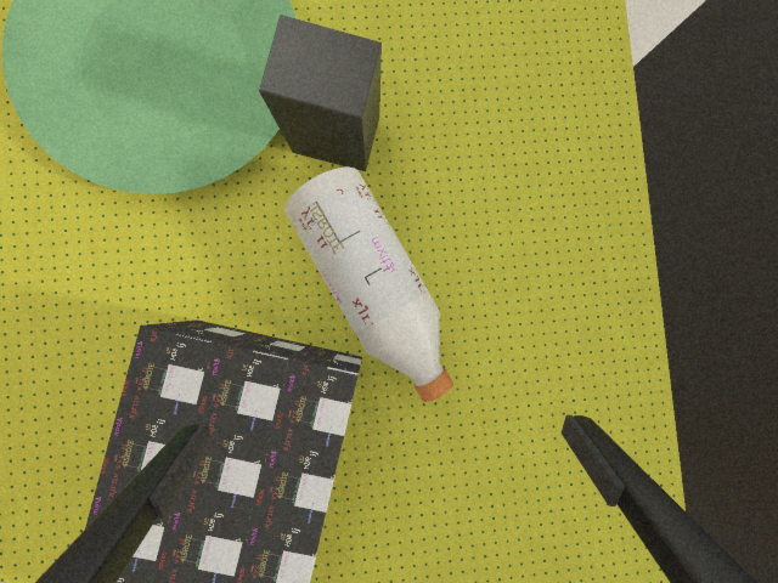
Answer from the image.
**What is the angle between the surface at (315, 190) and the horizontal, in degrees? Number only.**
8

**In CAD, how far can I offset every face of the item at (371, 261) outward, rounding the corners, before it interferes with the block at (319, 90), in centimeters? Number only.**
2

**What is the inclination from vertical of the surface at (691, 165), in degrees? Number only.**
0

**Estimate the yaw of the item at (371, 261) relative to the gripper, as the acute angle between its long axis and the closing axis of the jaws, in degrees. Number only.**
61

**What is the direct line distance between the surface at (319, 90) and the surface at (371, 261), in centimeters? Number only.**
12

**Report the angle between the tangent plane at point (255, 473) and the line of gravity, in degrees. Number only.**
90

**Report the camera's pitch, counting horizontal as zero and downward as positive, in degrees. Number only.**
87

